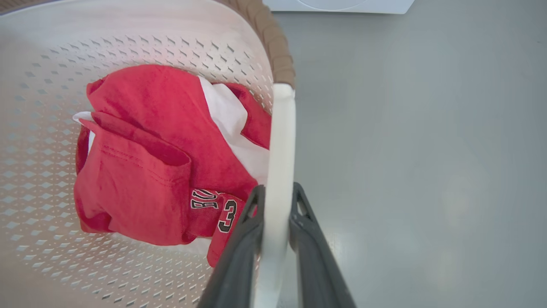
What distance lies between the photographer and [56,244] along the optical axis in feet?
0.64

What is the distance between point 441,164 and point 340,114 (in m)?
0.11

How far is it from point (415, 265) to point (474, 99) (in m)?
0.18

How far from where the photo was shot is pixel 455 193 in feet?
0.67

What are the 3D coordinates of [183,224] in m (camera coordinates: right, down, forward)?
(-0.079, 0.047, 0.186)

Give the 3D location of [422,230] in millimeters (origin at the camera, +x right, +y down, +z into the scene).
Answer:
(155, 60, 211)

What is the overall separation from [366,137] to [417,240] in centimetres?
11.9

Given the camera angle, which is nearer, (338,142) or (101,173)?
(101,173)

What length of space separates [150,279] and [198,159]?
122mm

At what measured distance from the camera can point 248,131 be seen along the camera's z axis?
0.20m

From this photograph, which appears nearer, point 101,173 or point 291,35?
point 101,173

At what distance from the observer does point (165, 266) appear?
0.20 meters

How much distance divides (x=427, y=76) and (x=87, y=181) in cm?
34.9

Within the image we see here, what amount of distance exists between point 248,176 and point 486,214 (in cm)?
23.5

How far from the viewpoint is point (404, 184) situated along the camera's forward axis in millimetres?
216

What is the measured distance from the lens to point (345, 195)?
0.757 ft

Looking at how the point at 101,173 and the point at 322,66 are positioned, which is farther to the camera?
the point at 322,66

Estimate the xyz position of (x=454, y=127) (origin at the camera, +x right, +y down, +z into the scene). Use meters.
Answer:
(0.181, -0.044, 0.202)

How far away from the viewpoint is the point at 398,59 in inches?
8.43

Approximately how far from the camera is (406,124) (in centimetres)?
21.4

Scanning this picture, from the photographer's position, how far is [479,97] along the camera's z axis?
0.20 meters
